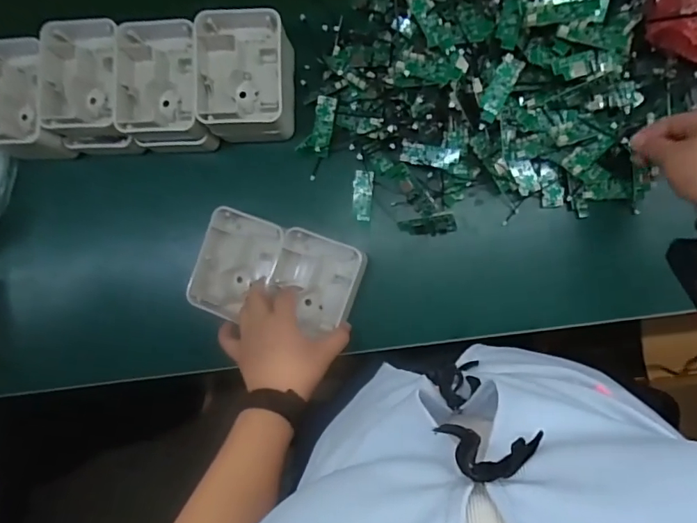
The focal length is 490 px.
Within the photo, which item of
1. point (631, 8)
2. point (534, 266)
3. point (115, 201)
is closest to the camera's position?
point (631, 8)

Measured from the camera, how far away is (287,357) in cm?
49.1

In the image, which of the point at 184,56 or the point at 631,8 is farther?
the point at 184,56

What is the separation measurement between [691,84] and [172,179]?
698mm

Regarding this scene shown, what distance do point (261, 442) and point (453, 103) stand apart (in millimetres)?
394

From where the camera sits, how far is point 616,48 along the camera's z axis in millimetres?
498

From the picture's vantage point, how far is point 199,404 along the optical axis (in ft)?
4.27

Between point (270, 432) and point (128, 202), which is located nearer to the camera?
point (270, 432)

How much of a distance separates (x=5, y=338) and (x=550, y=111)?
2.512 ft

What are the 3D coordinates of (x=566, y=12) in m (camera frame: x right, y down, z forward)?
(0.218, -0.249, 0.485)

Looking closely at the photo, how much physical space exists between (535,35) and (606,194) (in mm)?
192

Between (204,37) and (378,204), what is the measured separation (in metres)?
0.28

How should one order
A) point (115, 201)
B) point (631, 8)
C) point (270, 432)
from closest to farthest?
1. point (270, 432)
2. point (631, 8)
3. point (115, 201)

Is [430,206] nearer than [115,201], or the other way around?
[430,206]

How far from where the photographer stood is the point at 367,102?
0.57 metres

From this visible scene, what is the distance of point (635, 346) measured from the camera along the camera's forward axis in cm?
91.5

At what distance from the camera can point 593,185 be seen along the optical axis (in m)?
0.55

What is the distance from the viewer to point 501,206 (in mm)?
574

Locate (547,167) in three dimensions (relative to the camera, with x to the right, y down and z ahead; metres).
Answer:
(0.229, -0.108, 0.555)

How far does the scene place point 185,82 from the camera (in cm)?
59.0

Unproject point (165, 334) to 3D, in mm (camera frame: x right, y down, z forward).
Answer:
(-347, 139, 930)

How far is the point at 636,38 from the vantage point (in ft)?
1.67

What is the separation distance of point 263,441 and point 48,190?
46.9 centimetres
